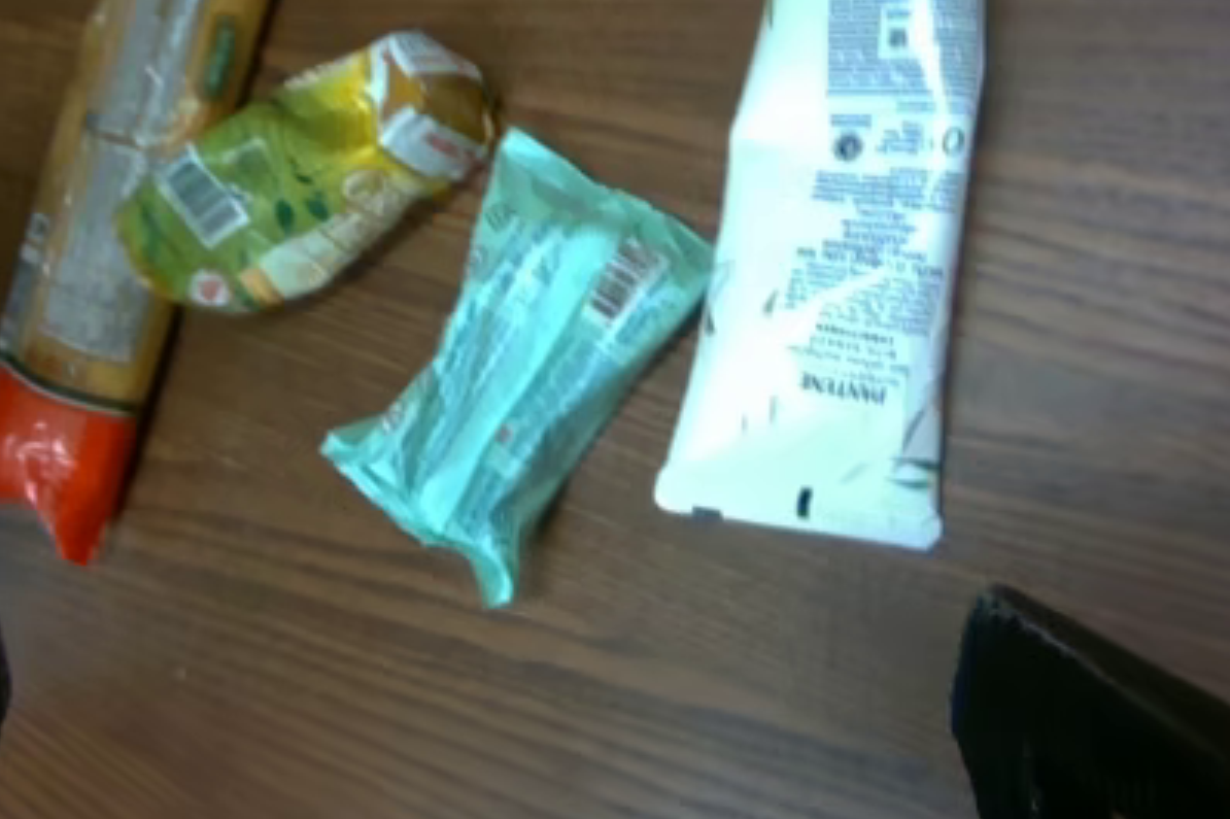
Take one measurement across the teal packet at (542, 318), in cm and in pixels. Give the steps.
Actual size ≈ 12.6 cm
Opposite edges: (413, 537), (618, 191)
Apparent size = sqrt((618 - 413)^2 + (537 - 191)^2) = 402 px
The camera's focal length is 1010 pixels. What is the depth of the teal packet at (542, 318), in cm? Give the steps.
Distance = focal length * actual size / apparent size = 1010 * 12.6 / 402 = 31.7 cm
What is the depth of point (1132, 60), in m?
0.260
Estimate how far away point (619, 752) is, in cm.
30.1
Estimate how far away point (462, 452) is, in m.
0.307
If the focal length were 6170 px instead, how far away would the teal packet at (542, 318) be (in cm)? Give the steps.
Distance = focal length * actual size / apparent size = 6170 * 12.6 / 402 = 193.4 cm
